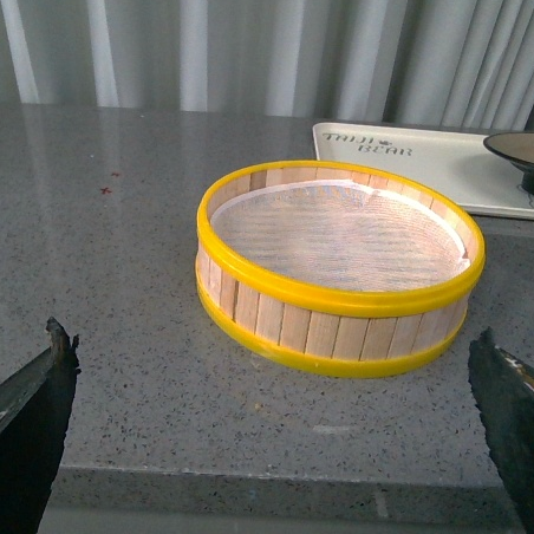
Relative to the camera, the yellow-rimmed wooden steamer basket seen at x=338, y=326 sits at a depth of 28 cm.
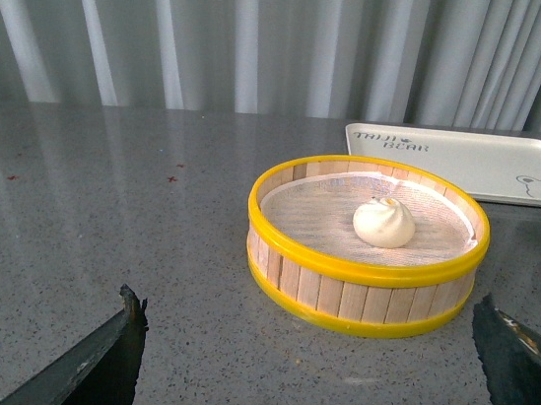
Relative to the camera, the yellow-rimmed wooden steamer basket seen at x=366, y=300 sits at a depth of 28 cm.
